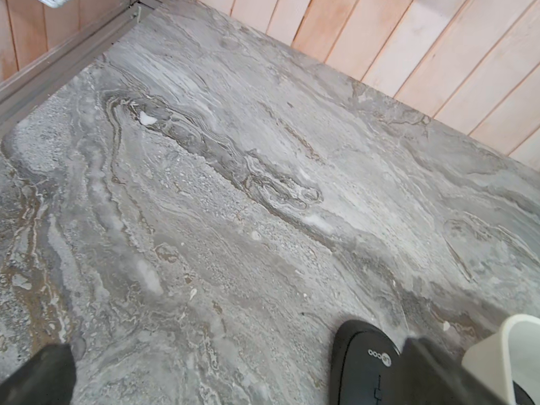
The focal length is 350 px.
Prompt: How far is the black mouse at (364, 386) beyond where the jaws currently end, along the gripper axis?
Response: About 10.0 centimeters.

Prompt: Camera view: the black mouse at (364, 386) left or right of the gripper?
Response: Right.

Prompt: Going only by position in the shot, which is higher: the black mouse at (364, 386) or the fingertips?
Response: The fingertips.

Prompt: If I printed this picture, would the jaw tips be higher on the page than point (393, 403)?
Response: Yes.

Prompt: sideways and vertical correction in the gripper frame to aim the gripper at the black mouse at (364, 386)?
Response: Right 9.8 centimeters / down 18.0 centimeters.

